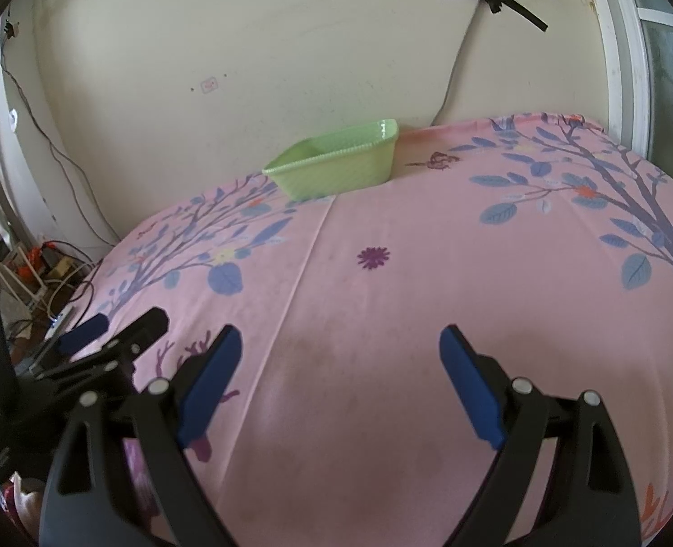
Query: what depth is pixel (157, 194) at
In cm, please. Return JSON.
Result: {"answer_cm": 55.5}
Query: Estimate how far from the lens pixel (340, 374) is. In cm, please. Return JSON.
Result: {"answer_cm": 14.7}
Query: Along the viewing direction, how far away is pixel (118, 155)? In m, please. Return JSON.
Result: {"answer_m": 0.481}
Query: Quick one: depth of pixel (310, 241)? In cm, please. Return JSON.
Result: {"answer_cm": 25.7}
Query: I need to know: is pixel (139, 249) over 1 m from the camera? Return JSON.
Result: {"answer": false}
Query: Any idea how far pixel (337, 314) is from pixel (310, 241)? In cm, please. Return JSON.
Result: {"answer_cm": 9.8}
